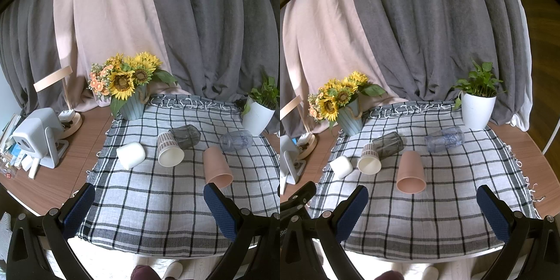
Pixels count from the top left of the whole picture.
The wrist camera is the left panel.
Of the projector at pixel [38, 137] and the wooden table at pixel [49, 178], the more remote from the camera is the wooden table.
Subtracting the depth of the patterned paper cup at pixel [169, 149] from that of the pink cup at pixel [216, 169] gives -64 millimetres.
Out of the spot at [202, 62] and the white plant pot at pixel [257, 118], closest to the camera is the white plant pot at pixel [257, 118].
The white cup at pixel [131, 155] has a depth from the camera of 362 millimetres.
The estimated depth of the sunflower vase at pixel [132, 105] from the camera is 512 millimetres.
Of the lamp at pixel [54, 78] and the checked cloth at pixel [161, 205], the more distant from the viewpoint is the lamp.
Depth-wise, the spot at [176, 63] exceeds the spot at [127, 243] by 316 millimetres.
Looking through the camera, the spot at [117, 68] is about 373 millimetres away.
